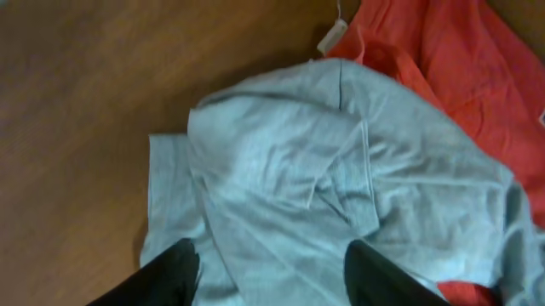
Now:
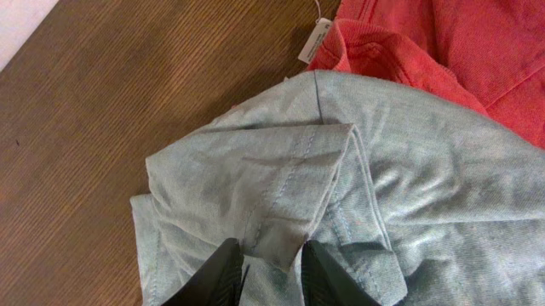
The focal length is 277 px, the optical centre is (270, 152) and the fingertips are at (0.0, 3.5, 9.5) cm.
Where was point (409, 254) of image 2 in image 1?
[383, 202]
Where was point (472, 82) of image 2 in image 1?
[440, 93]
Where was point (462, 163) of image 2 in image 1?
[428, 145]
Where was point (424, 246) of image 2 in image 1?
[394, 197]
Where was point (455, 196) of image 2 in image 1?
[419, 165]
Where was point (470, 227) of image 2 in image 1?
[425, 186]
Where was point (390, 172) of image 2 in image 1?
[381, 143]
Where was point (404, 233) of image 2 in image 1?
[383, 186]
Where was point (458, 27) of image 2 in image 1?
[437, 54]
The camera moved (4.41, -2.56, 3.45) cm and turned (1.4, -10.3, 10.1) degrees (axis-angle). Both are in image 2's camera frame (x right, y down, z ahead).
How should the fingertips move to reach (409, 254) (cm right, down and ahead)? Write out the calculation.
Same point in image 1: (383, 202)
Lens distortion: small
Without the rotation = (383, 202) rotated by (-1.4, 10.3, -10.1) degrees = (456, 187)
Disparity in y = 187 - 254 = -67 px
Pixels from centre = 187 - 152 = 35 px
Depth = (focal length · move down - pixels from centre · move ahead) / disparity = (277 · (-2.56) - 35 · 3.45) / (-67) = (-709.12 - 120.75) / (-67) = -829.87 / (-67) = 12.4 cm
Right of the camera = (x - centre x) · depth / focal length = (409 - 270) · 12.4 / 277 = 6.2 cm
Down from the camera = (y - centre y) · depth / focal length = (254 - 152) · 12.4 / 277 = 4.6 cm
Offset = (right, down, depth) - fingertips = (6.2, 4.6, 12.4) - (0.0, 3.5, 9.5) = (6.2, 1.1, 2.9) cm
Would the fingertips close on that exact spot? no
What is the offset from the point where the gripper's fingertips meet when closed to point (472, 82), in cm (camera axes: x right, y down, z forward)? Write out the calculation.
Same point in image 1: (440, 93)
Lens distortion: small
Without the rotation = (440, 93) rotated by (-1.4, 10.3, -10.1) degrees = (501, 55)
Disparity in x = 501 - 472 = 29 px
Pixels from centre = 501 - 270 = 231 px
Depth = (focal length · move right - pixels from centre · move ahead) / disparity = (277 · 4.41 - 231 · 3.45) / 29 = (1221.57 - 796.95) / 29 = 424.62 / 29 = 14.6 cm
Right of the camera ≈ 10.8 cm
Down from the camera ≈ -3.7 cm
Offset = (right, down, depth) - fingertips = (10.8, -3.7, 14.6) - (0.0, 3.5, 9.5) = (10.8, -7.2, 5.1) cm
Would the fingertips close on that exact spot? no
